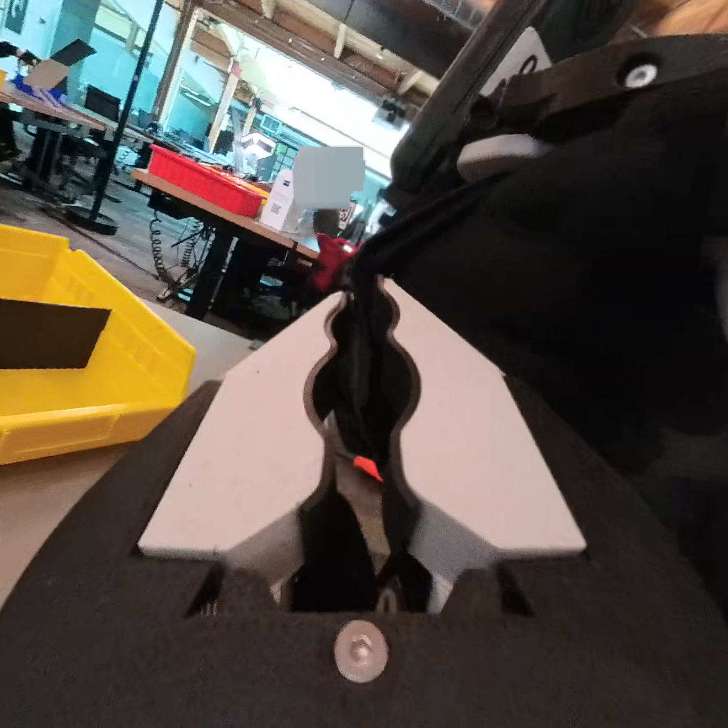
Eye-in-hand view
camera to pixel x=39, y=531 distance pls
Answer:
Around 0.309 meters.
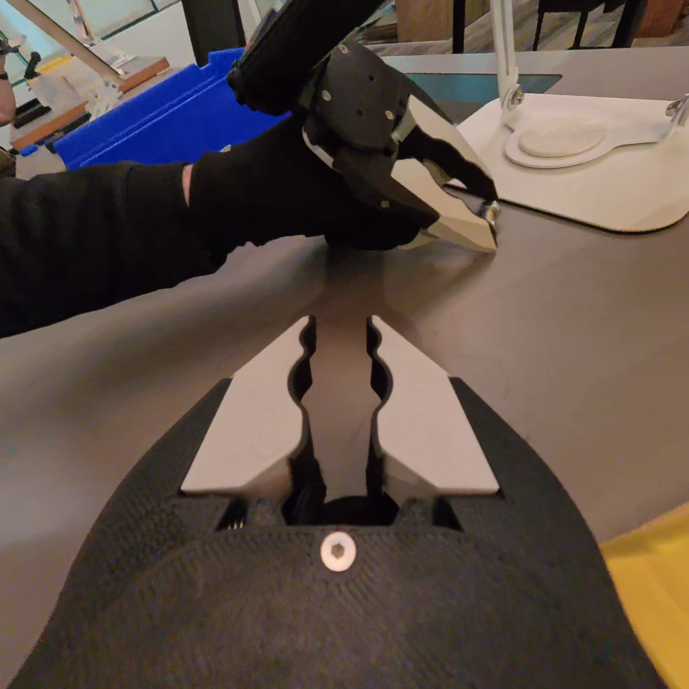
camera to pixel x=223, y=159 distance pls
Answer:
Around 0.197 meters.
